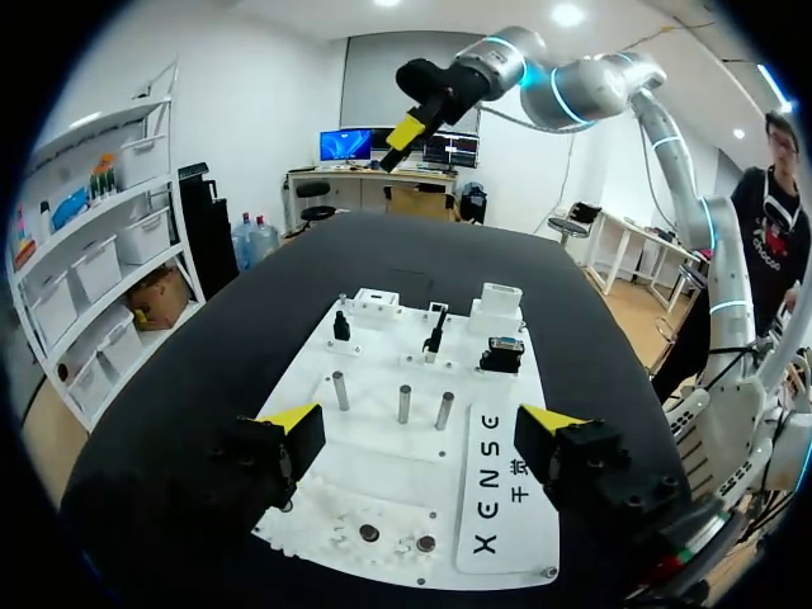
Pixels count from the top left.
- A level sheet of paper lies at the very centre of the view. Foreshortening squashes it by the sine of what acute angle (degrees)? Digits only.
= 32
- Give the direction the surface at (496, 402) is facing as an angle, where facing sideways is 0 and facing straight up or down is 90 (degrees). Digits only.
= 87
